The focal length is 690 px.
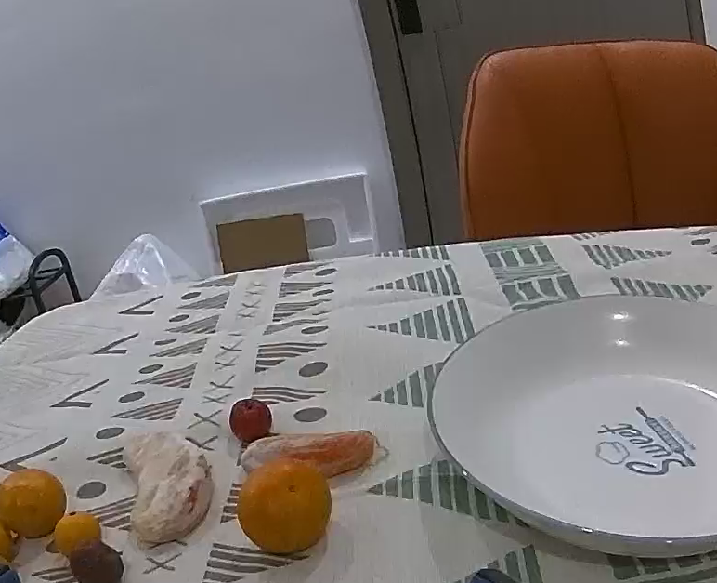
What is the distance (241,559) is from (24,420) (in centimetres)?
24.4

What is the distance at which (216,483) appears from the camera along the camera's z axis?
350 mm

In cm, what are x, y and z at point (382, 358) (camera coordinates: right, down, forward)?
(1.5, 4.2, 43.7)

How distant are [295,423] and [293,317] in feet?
0.481

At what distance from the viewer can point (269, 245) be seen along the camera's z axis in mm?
1854

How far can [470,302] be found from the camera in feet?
1.630

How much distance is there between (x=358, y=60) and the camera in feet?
5.613

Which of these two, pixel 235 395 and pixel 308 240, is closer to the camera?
pixel 235 395

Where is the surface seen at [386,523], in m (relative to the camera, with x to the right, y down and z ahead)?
(0.014, 0.103, 0.301)

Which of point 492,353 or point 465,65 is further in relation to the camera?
point 465,65

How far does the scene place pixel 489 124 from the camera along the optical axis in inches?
31.26

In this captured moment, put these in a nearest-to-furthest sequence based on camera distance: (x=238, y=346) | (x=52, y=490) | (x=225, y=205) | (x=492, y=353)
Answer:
(x=52, y=490) < (x=492, y=353) < (x=238, y=346) < (x=225, y=205)

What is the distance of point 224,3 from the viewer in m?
1.674

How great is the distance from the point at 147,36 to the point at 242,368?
1537 mm

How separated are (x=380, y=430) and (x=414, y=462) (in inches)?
1.47

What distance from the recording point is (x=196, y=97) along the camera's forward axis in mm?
1778

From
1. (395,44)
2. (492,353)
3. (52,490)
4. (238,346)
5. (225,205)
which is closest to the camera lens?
(52,490)

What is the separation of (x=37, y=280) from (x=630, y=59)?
5.467ft

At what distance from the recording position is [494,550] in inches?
10.76

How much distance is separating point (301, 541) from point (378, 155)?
1.585 meters

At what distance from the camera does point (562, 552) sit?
0.267m

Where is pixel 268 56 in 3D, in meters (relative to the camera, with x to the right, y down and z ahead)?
(-0.212, -0.614, 1.722)

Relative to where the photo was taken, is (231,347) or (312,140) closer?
(231,347)
